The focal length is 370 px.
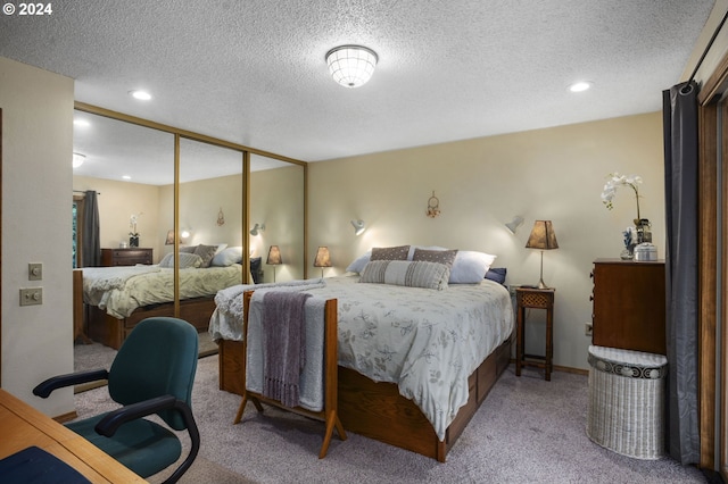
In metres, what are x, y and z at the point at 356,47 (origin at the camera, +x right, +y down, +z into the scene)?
(-0.04, -1.16, 2.21)

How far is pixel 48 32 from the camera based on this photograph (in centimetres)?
208

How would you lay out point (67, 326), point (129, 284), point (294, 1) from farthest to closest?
point (129, 284)
point (67, 326)
point (294, 1)

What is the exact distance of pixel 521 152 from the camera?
387 centimetres

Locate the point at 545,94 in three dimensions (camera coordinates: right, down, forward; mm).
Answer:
(1433, -1164, 2934)

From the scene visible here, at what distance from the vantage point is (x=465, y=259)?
3.68 meters

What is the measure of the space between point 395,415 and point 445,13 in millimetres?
2254

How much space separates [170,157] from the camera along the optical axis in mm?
3818

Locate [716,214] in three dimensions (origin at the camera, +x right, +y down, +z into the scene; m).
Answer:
(1.82, -0.14, 1.92)

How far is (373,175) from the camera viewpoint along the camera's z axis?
16.1ft

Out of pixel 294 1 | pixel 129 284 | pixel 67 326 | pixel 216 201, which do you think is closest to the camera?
pixel 294 1

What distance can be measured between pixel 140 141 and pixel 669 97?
4.20 metres

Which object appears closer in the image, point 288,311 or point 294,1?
point 294,1

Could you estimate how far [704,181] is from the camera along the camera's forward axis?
6.34 feet

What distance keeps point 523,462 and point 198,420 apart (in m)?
2.10

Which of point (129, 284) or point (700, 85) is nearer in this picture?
point (700, 85)

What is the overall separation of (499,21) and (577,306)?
278 centimetres

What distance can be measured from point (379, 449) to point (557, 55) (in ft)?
8.72

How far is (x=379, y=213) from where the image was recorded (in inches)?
190

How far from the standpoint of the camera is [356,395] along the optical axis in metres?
2.38

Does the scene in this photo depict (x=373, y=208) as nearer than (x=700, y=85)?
No

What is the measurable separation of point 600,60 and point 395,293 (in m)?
2.11

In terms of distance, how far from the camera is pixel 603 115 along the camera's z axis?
339 centimetres
